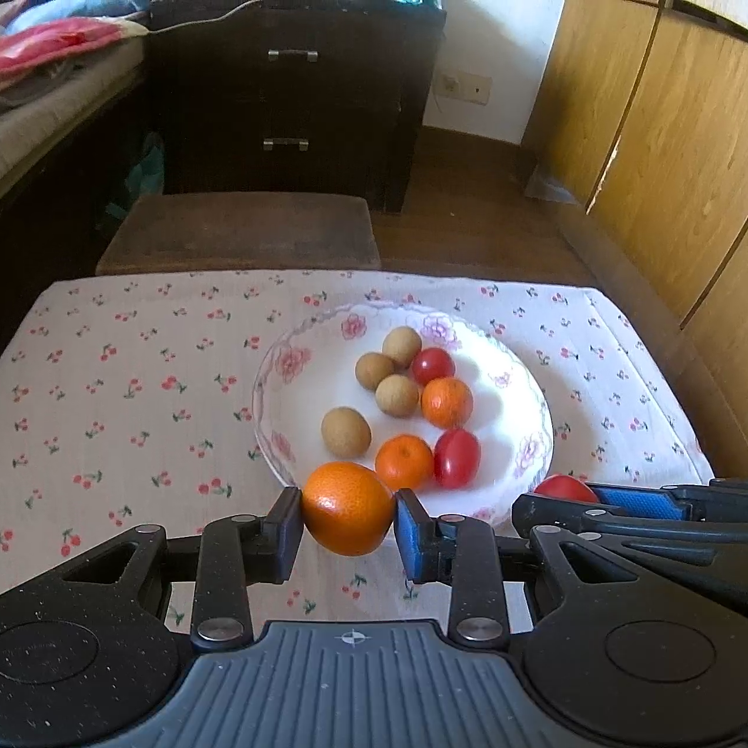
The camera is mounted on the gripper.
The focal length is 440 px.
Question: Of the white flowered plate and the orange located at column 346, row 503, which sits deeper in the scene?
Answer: The white flowered plate

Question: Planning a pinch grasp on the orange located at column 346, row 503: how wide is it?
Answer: 3.1 cm

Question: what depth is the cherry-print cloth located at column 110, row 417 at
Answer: 25.9 cm

